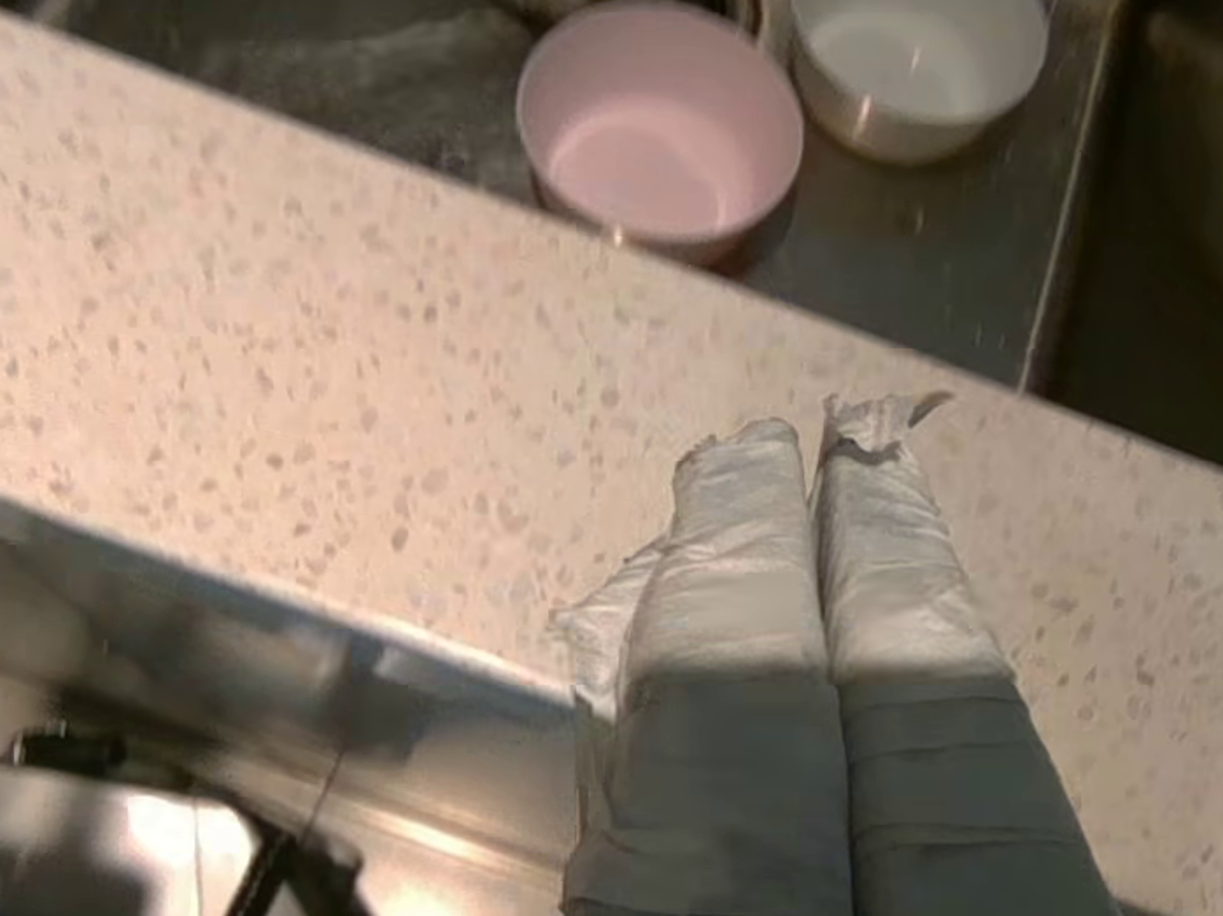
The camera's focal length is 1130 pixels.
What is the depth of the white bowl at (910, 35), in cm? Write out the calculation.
Actual span ≈ 12.1 cm
Edges: (794, 35), (1046, 35)
Span in pixels = 1046 − 794 = 252 px
Distance from the camera = focal length × actual span ÷ span in pixels = 1130 × 12.1 ÷ 252 = 54.3 cm
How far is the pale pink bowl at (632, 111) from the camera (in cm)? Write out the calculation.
Actual span ≈ 12.6 cm
Edges: (527, 59), (788, 189)
Span in pixels = √((788 − 527)² + (189 − 59)²) = 292 px
Distance from the camera = focal length × actual span ÷ span in pixels = 1130 × 12.6 ÷ 292 = 48.8 cm
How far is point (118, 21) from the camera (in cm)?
50.8
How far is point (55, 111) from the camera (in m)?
0.232
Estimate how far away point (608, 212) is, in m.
0.500
